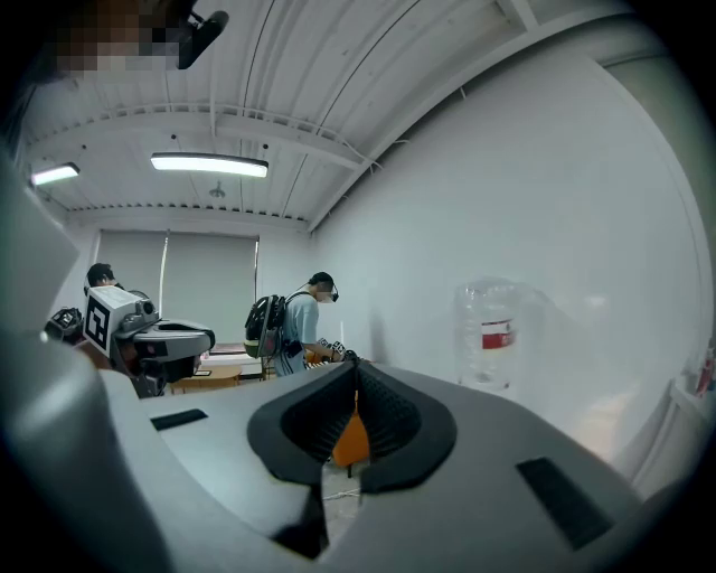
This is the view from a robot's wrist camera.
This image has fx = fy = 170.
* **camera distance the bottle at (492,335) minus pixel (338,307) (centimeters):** -175
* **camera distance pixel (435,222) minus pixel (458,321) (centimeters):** 45
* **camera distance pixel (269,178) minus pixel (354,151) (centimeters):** 40
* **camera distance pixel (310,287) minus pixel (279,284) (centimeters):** -140
